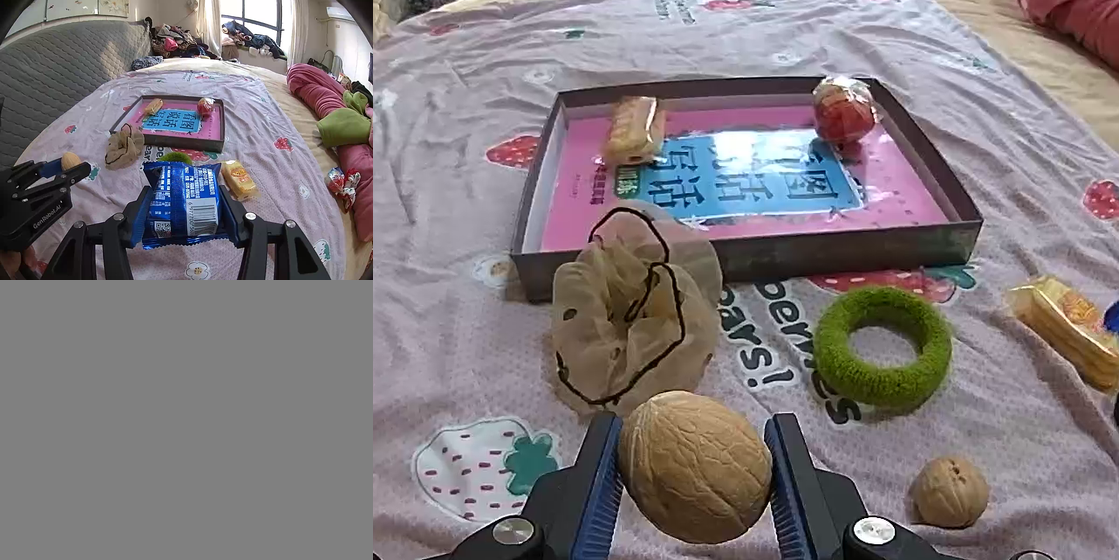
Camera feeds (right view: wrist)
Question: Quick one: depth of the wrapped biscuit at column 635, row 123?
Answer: Roughly 16.5 inches.

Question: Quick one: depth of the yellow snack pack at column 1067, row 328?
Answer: Roughly 9.9 inches.

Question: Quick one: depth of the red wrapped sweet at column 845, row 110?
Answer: Roughly 15.8 inches.

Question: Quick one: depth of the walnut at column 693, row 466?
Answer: Roughly 3.9 inches.

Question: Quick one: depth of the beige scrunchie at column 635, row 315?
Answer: Roughly 10.9 inches.

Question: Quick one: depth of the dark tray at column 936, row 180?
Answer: Roughly 15.1 inches.

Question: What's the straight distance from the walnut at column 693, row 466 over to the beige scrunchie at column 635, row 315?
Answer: Roughly 7.2 inches.

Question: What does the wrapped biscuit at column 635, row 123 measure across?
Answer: Roughly 1.8 inches.

